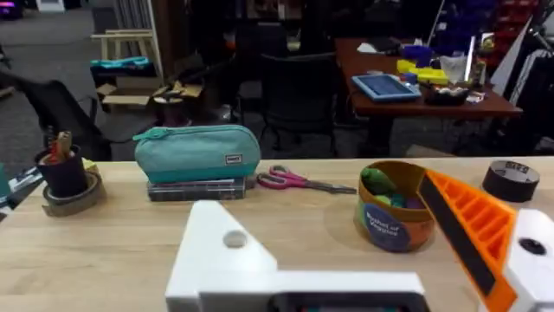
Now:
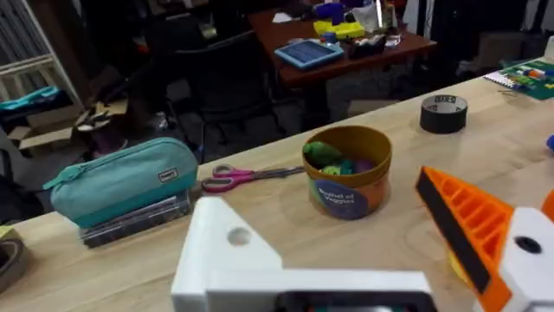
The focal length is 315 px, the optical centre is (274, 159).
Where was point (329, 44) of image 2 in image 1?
[408, 84]
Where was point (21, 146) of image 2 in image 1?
[104, 101]
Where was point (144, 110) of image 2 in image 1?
[215, 99]
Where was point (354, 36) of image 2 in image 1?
[435, 83]
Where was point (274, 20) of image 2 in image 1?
[359, 49]
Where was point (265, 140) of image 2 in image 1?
[316, 158]
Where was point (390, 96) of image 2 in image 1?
[455, 151]
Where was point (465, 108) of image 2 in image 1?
[535, 182]
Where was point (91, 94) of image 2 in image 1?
[173, 73]
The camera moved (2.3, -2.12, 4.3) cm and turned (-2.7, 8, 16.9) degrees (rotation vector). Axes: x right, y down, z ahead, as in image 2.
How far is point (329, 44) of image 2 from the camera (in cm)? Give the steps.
Match in image 1: (408, 84)
Lens distortion: small
With the camera's turn undone = (408, 84) rotated by (2.7, -8, -16.9) degrees = (332, 43)
Parallax in x = 332 − 329 = 3 px, too small to triangulate
Depth by eye ≈ 147.8 cm
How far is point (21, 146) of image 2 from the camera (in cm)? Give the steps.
Match in image 1: (104, 101)
Lens distortion: small
With the camera's turn undone = (104, 101) rotated by (2.7, -8, -16.9) degrees = (28, 144)
Parallax in x = 28 − 21 = 7 px, too small to triangulate
Depth by eye ≈ 265.6 cm
